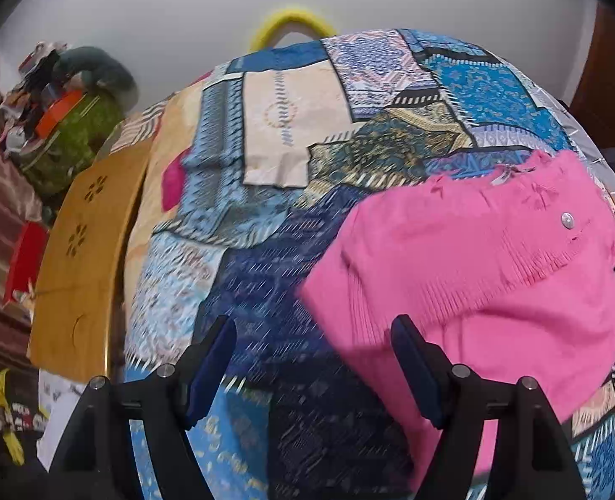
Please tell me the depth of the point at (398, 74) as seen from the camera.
about 36.3cm
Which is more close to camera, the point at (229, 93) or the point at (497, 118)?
the point at (497, 118)
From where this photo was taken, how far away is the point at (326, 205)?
about 22.6cm
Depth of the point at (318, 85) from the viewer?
about 37.6cm
